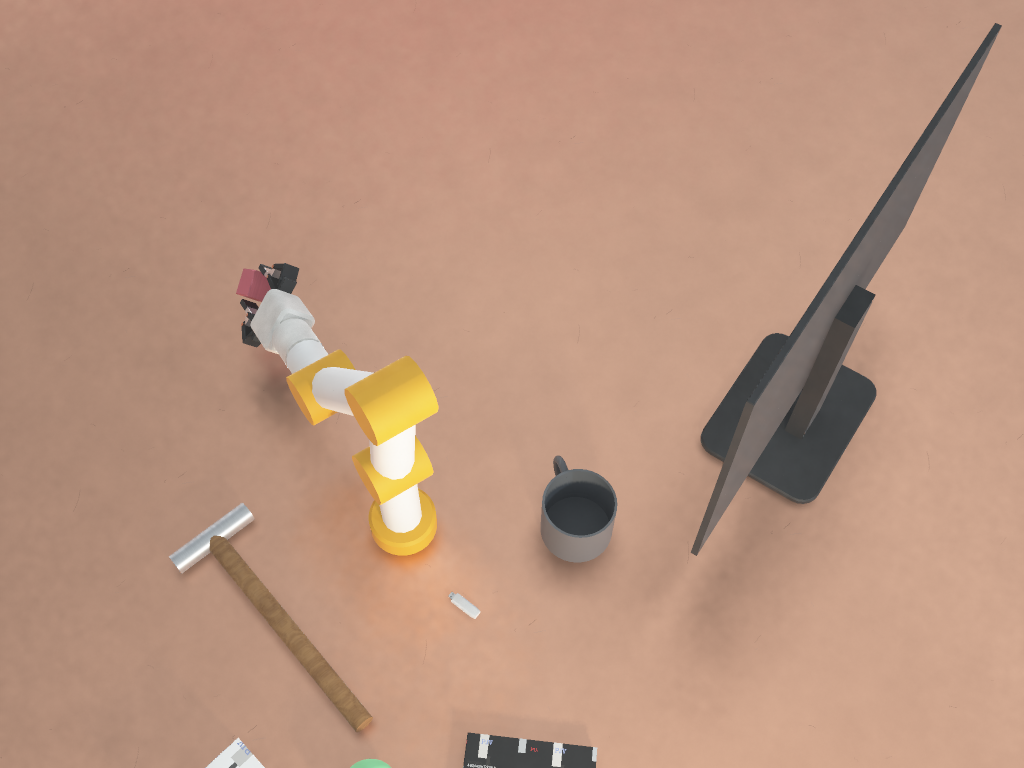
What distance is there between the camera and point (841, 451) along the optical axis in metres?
1.52

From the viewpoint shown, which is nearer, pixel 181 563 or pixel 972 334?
pixel 181 563

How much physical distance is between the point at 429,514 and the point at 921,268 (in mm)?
808

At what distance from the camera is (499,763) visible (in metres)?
1.30

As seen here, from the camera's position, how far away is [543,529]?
1433mm

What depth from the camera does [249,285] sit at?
1521 mm

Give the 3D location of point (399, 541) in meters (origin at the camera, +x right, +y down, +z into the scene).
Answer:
(-0.139, 0.194, 1.423)

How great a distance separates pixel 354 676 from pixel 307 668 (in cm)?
5.7

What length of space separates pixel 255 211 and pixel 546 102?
0.49 meters

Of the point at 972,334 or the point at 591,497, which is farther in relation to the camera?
the point at 972,334

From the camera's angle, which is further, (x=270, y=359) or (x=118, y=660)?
(x=270, y=359)

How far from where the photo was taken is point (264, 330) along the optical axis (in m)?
1.45

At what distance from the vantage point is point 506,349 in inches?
63.20

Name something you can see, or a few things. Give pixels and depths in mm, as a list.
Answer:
- hammer (270,609): 1388 mm
- block (253,285): 1521 mm

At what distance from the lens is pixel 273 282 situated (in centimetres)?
149.0

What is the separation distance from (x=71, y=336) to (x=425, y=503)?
57.4 centimetres

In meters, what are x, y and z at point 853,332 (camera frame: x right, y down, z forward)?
(0.387, -0.058, 1.309)

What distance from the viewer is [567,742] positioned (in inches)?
52.61
